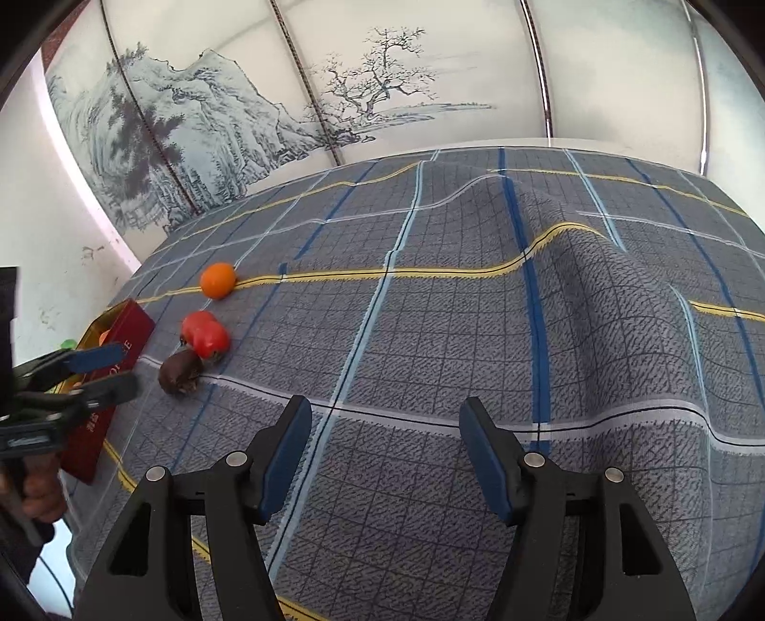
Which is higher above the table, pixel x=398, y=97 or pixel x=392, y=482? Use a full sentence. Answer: The one that's higher is pixel x=398, y=97.
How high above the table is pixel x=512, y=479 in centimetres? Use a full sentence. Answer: Pixel x=512, y=479 is 4.5 cm above the table.
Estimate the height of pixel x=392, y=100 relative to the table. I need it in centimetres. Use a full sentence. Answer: Pixel x=392, y=100 is 9.3 cm above the table.
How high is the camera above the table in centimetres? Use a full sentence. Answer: The lens's height over the table is 12.8 cm.
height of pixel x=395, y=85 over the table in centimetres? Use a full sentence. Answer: Measured up from the table, pixel x=395, y=85 is at 12.6 cm.
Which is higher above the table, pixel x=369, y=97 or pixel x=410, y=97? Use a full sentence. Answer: The one that's higher is pixel x=369, y=97.
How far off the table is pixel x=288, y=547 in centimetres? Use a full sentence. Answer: Measured up from the table, pixel x=288, y=547 is at 0.0 cm.
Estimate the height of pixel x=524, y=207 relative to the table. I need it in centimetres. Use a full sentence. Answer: Relative to the table, the height of pixel x=524, y=207 is 2.3 cm.
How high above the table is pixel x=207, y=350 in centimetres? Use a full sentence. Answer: Relative to the table, the height of pixel x=207, y=350 is 1.6 cm.
